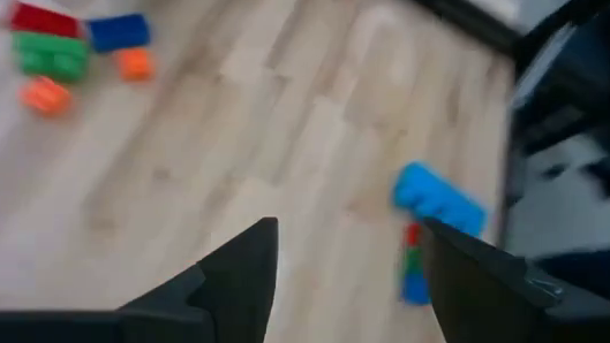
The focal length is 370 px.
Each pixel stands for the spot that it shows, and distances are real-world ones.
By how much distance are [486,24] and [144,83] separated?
602mm

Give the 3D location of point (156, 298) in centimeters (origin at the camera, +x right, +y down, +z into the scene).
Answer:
(-2.5, 2.1, 6.3)

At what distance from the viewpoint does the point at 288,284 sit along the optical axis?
419 millimetres

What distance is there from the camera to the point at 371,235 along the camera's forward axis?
47.3 centimetres

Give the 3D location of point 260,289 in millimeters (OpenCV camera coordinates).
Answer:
(-10, 27, 86)

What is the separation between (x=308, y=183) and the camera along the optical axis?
47.0cm

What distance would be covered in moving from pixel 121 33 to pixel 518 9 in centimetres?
75.4

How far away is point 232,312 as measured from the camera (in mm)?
68

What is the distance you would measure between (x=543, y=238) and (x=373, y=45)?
149.9 centimetres

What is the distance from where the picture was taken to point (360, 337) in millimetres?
423

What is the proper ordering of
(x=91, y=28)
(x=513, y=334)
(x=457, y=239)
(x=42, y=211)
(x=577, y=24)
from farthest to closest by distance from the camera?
(x=577, y=24) > (x=91, y=28) > (x=42, y=211) > (x=457, y=239) > (x=513, y=334)

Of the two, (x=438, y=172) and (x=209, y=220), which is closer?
(x=209, y=220)

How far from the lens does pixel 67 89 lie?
0.416 metres

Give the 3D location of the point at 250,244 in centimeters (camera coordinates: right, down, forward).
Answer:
(-1.2, 1.7, 8.6)

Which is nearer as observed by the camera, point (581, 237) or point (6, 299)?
point (6, 299)

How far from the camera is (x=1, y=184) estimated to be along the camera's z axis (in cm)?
36.5

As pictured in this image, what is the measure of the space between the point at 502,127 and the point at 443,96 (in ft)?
0.395

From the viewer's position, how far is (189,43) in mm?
485

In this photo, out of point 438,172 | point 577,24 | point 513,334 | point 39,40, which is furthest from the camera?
point 577,24

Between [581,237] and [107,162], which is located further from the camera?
[581,237]

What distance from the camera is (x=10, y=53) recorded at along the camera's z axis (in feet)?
1.344

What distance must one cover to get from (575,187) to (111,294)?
2.111m

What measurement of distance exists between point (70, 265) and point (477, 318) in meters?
0.390
